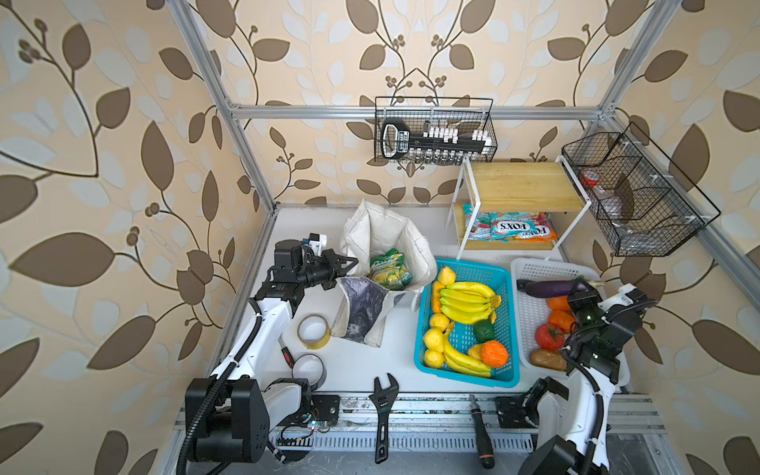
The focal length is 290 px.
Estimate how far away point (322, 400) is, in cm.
77.1
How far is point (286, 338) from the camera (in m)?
0.88
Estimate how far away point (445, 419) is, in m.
0.75
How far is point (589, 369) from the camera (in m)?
0.55
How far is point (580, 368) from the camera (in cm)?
55.4
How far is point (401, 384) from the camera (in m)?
0.80
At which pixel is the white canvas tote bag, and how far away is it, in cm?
(396, 262), 91.6 cm
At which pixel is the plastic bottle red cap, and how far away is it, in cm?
(606, 193), 83.5 cm
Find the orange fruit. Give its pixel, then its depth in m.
(493, 353), 0.757 m
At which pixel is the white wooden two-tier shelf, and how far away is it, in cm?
(497, 205), 77.5 cm
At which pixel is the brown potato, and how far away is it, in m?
(545, 358), 0.788 m
